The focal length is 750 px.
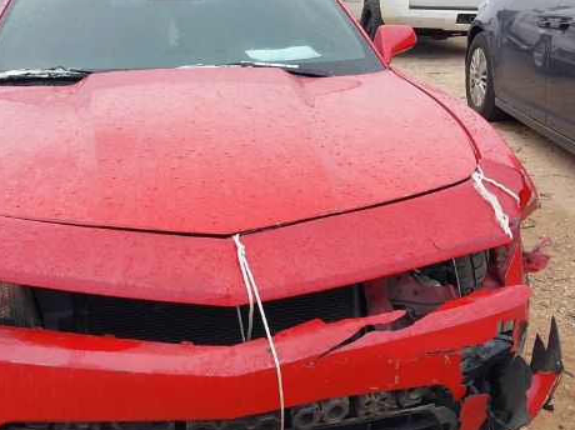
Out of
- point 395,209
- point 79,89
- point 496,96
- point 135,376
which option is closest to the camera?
point 135,376

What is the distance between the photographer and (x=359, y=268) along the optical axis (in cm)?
170

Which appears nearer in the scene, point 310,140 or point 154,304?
point 154,304

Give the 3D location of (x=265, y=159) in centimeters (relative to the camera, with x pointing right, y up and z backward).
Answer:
(-6, 15, -203)

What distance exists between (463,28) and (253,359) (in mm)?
8164

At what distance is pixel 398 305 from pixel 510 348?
29cm

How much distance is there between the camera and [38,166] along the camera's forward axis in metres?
1.97

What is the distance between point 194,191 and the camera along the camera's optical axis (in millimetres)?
1853

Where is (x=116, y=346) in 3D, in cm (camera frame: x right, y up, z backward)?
(-37, -29, -162)

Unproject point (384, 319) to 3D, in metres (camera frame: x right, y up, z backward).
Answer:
(0.22, -0.24, -1.70)

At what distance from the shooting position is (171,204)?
1.80 meters

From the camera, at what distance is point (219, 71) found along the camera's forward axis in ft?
9.01

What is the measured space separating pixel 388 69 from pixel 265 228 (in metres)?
1.48

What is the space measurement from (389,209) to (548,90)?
3.35 metres

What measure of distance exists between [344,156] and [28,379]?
102 centimetres

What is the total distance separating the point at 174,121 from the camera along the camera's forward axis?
7.34 ft

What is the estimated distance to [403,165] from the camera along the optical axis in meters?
2.07

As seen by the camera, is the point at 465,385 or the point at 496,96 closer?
the point at 465,385

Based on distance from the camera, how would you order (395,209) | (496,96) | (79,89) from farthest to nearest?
(496,96), (79,89), (395,209)

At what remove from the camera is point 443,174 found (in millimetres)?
2046

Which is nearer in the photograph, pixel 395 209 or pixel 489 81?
pixel 395 209

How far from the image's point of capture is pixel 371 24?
1010 cm

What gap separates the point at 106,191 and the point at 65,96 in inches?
32.1
